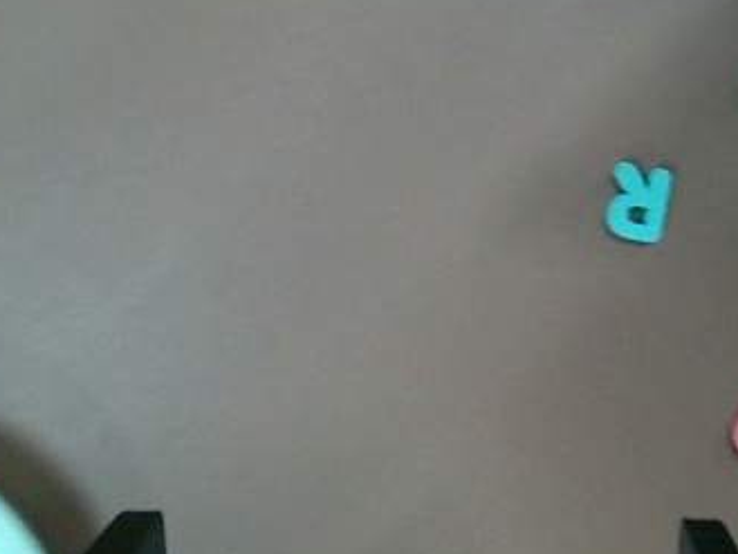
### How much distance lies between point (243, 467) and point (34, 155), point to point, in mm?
169 millimeters

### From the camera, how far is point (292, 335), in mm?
407 millimeters

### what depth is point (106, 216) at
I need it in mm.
404 millimeters

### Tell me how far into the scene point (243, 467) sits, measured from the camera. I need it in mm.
418 millimeters

